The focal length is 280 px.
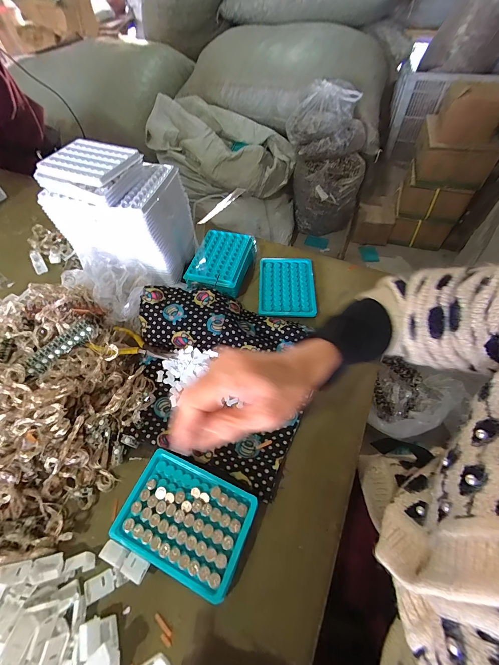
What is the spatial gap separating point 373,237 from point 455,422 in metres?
1.093

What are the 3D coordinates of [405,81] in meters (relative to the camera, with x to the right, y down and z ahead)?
(1.098, -1.774, 1.991)

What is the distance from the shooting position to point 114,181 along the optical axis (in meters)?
0.391

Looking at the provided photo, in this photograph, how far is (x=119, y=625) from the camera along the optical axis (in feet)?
0.919

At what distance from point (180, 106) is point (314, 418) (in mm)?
1695

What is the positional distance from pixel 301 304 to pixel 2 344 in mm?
442

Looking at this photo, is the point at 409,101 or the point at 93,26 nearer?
the point at 93,26

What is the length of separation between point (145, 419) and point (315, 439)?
231mm

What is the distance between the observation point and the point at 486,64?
6.039 ft

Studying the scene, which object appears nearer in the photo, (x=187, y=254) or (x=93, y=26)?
(x=187, y=254)

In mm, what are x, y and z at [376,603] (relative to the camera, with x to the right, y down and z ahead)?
(137, 292, 304)

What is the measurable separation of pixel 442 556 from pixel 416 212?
1.698m

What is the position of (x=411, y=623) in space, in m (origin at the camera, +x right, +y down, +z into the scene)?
(0.139, 0.250, 0.242)

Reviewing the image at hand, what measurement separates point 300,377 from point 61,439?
304 mm

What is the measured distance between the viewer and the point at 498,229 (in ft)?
3.950

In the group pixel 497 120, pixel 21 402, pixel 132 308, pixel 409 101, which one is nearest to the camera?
pixel 21 402

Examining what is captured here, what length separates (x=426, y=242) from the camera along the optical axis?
64.92 inches

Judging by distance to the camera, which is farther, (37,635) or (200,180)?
(200,180)

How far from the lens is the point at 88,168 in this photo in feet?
1.270

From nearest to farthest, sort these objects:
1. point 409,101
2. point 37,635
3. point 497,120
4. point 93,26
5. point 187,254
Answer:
point 37,635, point 187,254, point 497,120, point 93,26, point 409,101

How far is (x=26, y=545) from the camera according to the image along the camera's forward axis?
0.991 ft

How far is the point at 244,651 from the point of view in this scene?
0.880 ft

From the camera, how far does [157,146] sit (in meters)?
1.440
